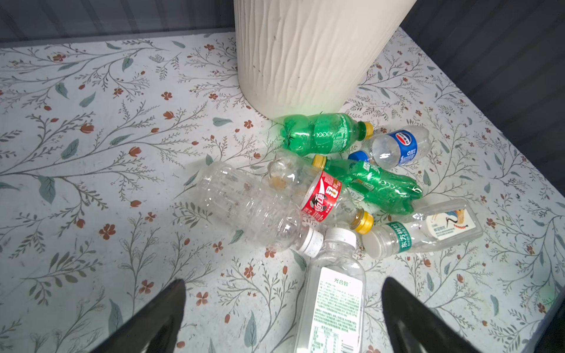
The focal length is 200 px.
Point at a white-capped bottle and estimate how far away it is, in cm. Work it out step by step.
Location: (330, 324)
Edges: (305, 288), (364, 298)
Size in pixels = √((364 − 305)² + (298 − 288)²) = 60 px
Actual size ≈ 6.7 cm
Distance = focal length × actual size ÷ size in pixels = 200 × 6.7 ÷ 60 = 22.3 cm
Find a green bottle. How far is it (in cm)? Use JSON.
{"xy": [324, 134], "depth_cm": 30.1}
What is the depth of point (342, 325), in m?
0.212
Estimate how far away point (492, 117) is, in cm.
54.2
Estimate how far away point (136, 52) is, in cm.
35.7
